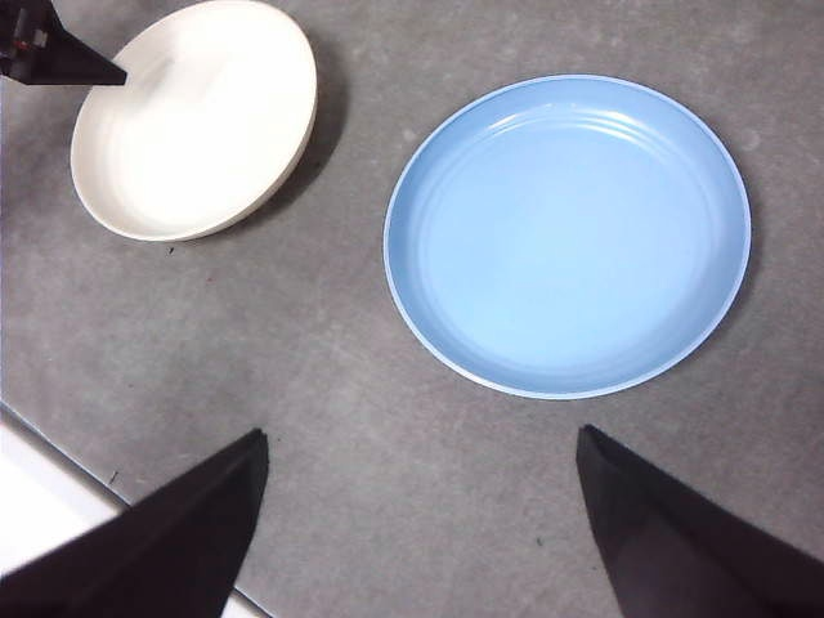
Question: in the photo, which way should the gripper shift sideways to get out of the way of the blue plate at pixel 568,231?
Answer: left

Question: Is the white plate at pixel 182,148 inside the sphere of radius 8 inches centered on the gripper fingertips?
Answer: no

